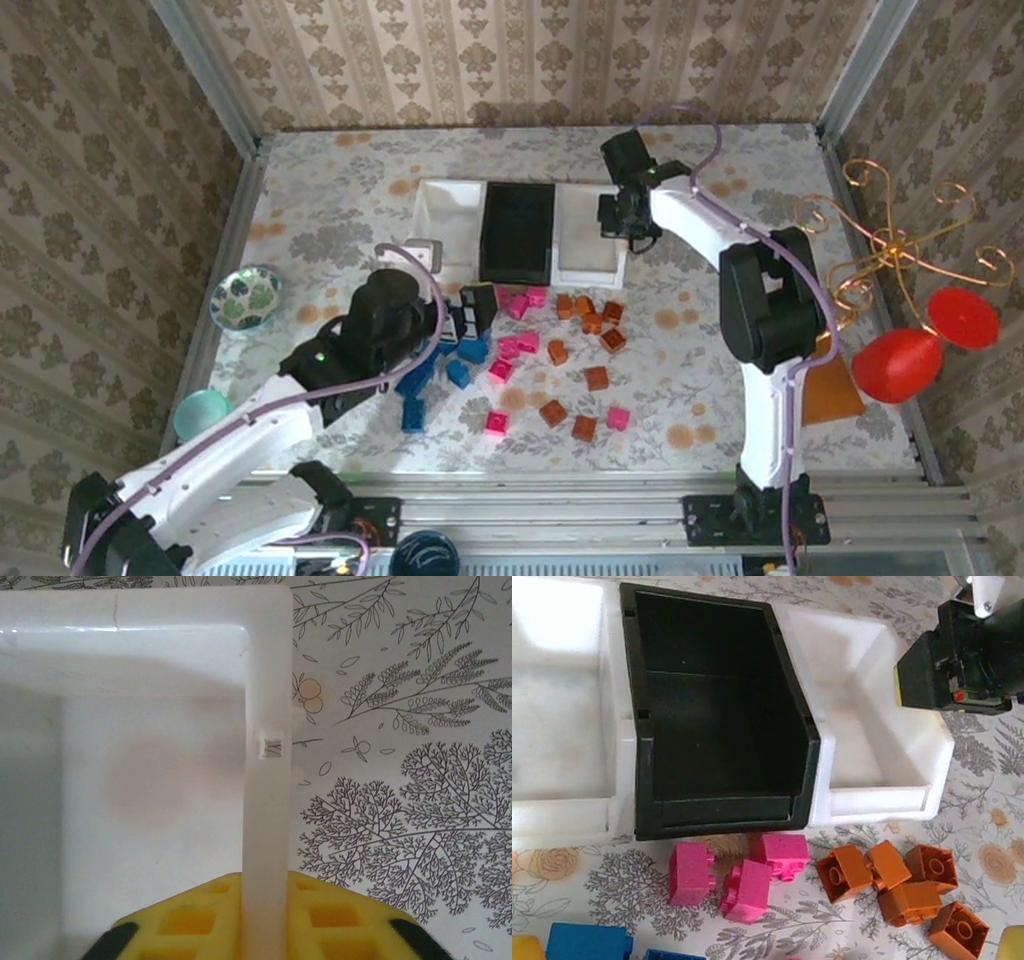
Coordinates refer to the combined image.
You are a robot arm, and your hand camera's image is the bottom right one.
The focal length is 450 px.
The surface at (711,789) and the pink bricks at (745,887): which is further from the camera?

The surface at (711,789) is further away.

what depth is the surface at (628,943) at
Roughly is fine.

Roughly 0.24 metres.

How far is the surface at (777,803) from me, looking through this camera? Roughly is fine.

About 0.31 metres.

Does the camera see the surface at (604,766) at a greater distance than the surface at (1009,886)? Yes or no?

No.

